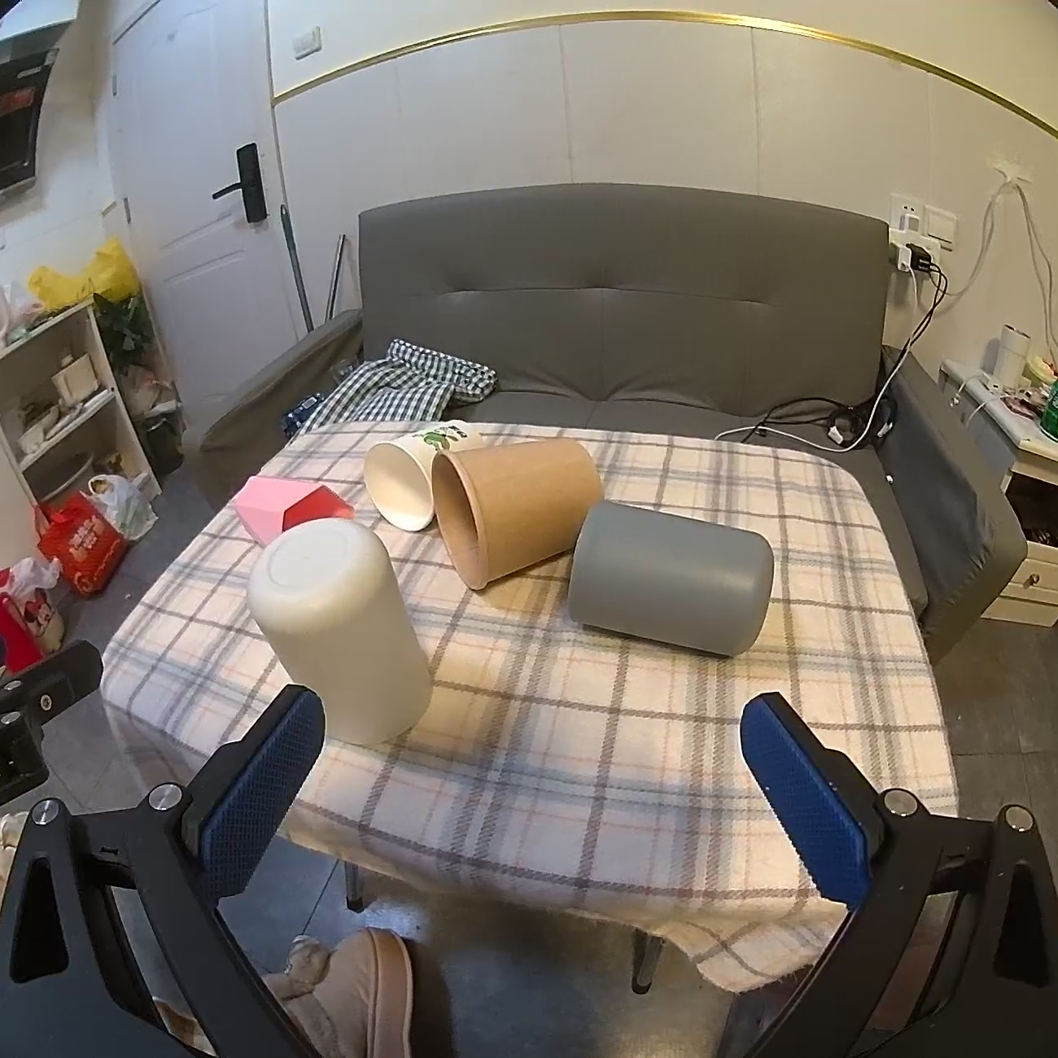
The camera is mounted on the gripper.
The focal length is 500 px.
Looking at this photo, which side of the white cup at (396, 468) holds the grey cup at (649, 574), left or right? right
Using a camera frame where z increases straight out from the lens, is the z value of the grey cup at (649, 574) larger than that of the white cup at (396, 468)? no
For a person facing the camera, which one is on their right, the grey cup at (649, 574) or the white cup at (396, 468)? the white cup
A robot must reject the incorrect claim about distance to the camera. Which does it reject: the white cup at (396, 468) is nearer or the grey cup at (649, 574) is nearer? the white cup is nearer
